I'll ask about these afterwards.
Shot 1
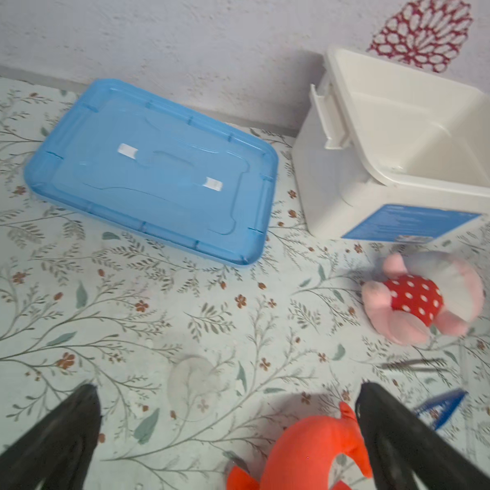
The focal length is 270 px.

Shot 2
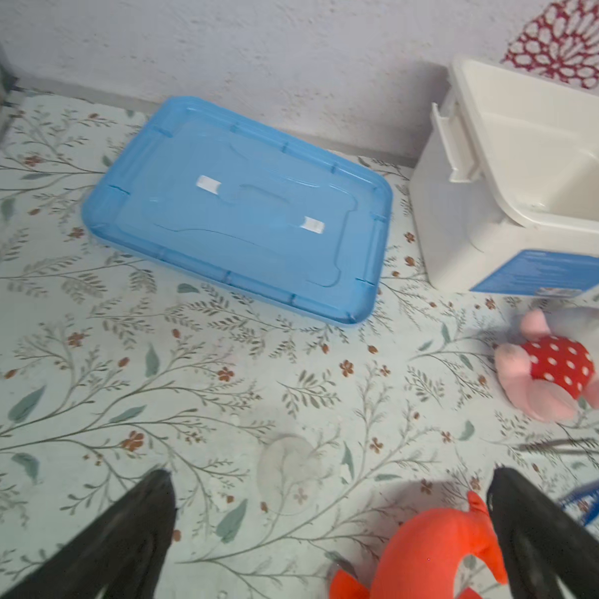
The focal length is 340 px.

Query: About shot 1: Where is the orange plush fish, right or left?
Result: right
